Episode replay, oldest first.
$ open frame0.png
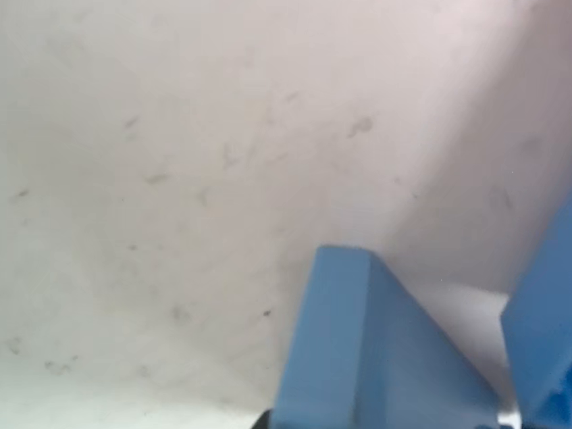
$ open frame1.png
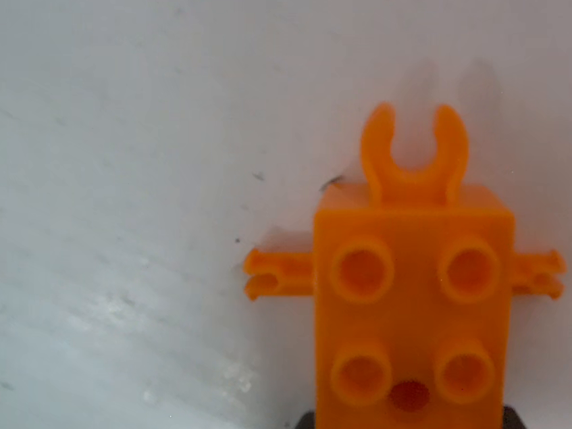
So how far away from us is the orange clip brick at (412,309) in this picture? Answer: ~7.2cm
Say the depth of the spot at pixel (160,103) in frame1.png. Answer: ~8.8cm
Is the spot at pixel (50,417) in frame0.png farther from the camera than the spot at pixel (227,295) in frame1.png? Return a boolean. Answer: True
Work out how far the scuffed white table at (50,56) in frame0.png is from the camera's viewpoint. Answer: ~7.5cm
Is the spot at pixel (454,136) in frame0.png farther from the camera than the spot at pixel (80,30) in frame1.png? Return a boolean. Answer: False
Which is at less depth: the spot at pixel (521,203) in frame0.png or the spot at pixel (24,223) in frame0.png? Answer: The spot at pixel (521,203) in frame0.png
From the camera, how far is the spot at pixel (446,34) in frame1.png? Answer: ~7.5cm
